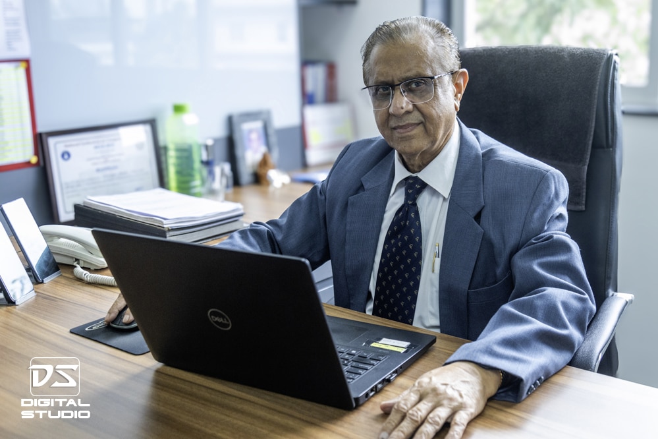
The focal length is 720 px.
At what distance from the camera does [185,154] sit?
235cm

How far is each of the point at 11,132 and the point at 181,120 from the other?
1.74 feet

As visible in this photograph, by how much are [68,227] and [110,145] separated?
0.50 meters

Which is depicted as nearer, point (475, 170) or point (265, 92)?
point (475, 170)

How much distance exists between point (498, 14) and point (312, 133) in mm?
883

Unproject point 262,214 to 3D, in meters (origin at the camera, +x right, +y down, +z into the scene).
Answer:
(-0.20, -0.01, 2.14)

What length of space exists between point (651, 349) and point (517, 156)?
1368 millimetres

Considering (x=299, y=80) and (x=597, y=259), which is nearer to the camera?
(x=597, y=259)

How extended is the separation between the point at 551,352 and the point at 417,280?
0.40 m

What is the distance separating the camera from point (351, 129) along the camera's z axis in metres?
3.04

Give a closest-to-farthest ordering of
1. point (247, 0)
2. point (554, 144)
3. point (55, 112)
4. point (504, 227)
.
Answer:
point (504, 227), point (554, 144), point (55, 112), point (247, 0)

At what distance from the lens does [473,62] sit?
1.70m

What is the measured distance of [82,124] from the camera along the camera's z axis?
2135mm

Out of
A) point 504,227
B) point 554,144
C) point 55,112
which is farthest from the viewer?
point 55,112

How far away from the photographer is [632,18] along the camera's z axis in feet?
8.34

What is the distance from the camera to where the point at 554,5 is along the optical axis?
8.96ft

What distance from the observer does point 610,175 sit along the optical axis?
5.16ft

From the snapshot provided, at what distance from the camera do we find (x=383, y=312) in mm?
1520

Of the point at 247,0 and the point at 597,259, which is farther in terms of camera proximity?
the point at 247,0

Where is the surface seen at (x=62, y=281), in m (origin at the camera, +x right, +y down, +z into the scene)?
(-0.61, 0.14, 1.66)

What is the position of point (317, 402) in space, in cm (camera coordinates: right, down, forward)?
(-2, 27, 105)

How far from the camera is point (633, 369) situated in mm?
2518

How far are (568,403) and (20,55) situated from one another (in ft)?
5.47
